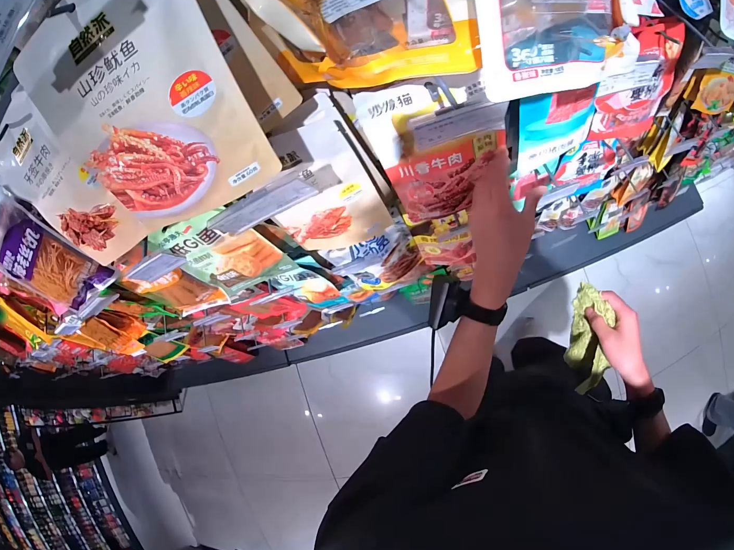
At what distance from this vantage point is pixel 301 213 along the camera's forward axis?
1.437 ft

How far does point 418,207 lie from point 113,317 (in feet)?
2.540

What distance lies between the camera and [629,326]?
0.338 m

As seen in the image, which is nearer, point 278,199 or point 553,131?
point 278,199

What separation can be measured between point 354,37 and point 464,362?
0.398 meters

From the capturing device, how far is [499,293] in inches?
14.94

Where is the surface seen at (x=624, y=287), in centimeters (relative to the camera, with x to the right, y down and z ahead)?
(147.7, 10.3, 142.5)

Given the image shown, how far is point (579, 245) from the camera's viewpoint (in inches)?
49.27

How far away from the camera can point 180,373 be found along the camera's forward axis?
5.960 ft

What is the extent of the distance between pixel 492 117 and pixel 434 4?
10.9 cm

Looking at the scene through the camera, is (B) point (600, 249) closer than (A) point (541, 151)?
No

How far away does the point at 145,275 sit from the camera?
0.322 metres

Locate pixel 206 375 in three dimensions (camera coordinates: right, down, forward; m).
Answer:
(-1.006, 0.630, 1.762)

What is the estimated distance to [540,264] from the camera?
1305 millimetres

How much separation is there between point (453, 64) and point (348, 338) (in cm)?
140.6

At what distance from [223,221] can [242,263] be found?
0.230m

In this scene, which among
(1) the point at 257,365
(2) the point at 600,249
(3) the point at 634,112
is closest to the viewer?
(3) the point at 634,112

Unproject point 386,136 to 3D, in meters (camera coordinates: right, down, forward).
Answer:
(0.020, -0.154, 0.336)

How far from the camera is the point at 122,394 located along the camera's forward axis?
1605 millimetres

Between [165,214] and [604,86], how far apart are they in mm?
427

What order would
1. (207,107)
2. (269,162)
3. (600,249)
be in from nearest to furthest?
(207,107) → (269,162) → (600,249)

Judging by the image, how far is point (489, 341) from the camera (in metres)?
0.410

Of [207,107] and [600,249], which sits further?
[600,249]
